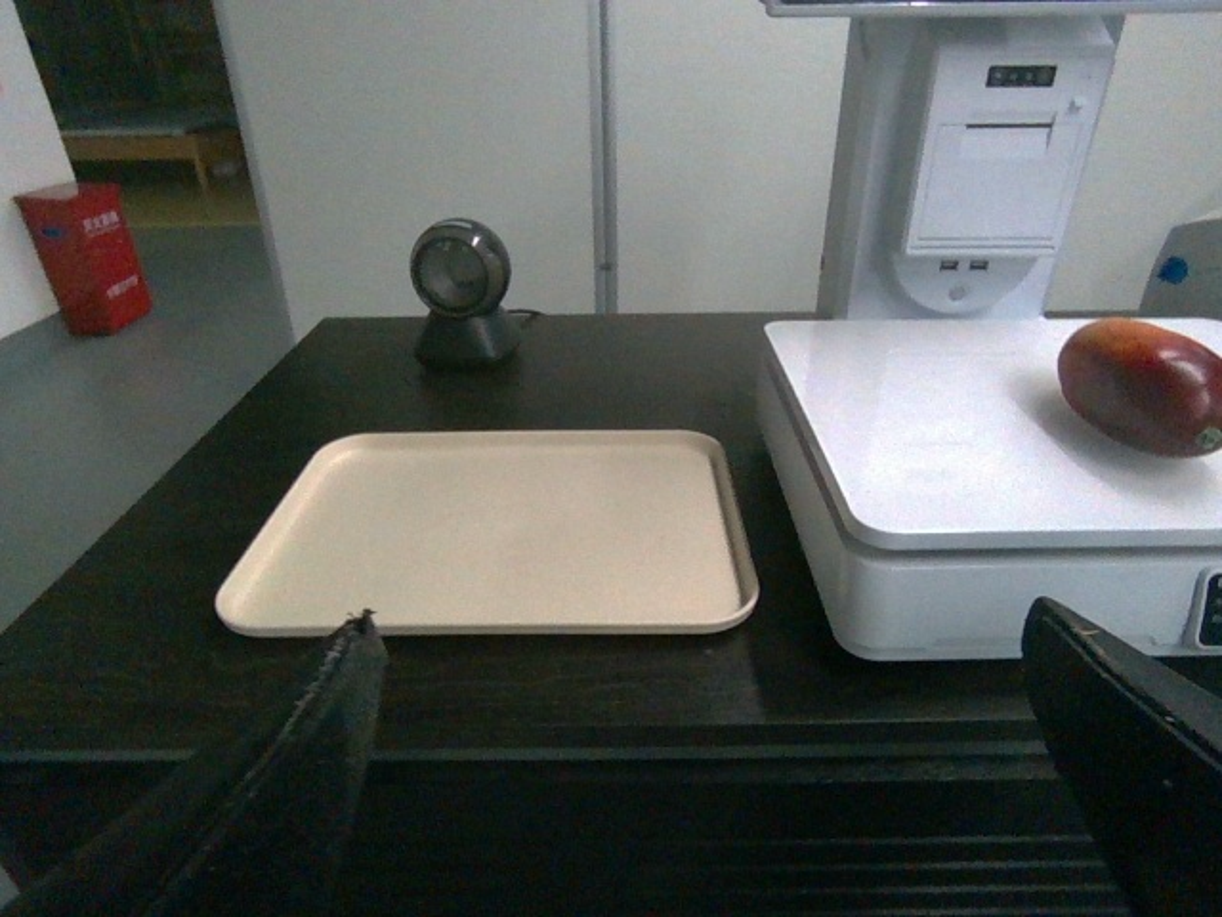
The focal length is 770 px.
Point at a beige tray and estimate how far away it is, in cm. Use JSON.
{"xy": [451, 533], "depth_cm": 49.5}
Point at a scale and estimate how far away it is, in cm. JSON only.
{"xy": [957, 553], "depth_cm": 35.1}
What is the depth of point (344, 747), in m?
0.087
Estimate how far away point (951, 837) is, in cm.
39.3
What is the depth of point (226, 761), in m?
0.072
